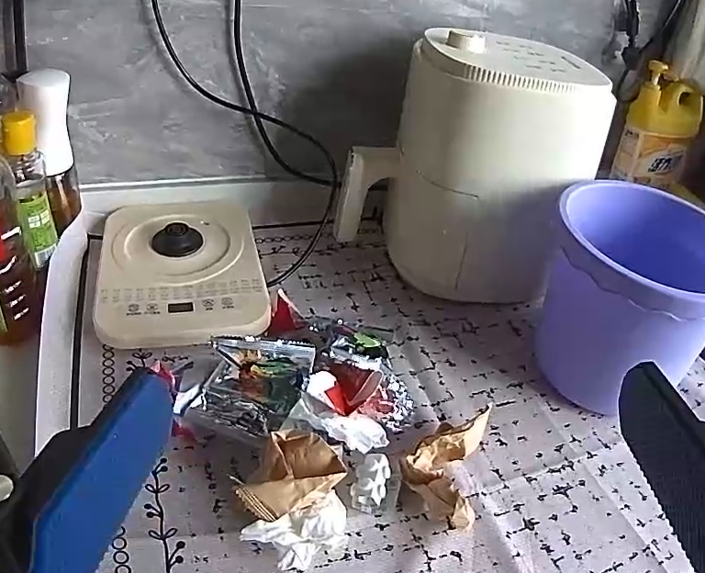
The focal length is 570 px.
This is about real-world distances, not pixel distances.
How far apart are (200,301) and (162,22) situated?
0.955 ft

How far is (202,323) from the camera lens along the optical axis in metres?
0.502

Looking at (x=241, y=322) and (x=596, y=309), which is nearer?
(x=596, y=309)

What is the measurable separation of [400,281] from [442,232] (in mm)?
96

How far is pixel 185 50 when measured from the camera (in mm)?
563

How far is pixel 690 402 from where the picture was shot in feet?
1.624

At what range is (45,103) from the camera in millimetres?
478

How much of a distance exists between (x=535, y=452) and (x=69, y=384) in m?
0.408

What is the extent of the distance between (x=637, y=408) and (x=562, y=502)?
14.14 inches

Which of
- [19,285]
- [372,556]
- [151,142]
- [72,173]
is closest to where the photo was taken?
[372,556]

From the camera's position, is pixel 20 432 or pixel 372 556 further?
pixel 20 432

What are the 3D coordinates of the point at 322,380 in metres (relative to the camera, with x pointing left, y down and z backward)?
(0.023, 0.073, -0.432)

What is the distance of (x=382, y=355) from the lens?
1.551 ft

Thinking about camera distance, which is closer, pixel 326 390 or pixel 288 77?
pixel 326 390

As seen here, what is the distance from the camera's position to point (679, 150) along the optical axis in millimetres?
769

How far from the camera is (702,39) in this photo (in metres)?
0.667

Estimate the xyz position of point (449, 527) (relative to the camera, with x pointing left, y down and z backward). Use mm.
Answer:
(-68, 181, -390)

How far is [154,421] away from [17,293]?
44.1 centimetres

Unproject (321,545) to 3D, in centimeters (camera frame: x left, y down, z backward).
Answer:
(2.4, 18.4, -37.0)

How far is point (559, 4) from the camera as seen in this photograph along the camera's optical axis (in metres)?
0.652

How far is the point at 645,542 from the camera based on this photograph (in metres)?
0.377

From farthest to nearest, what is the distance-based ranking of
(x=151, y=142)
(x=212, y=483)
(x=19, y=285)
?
(x=151, y=142) → (x=19, y=285) → (x=212, y=483)

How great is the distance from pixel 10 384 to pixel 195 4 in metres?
0.426
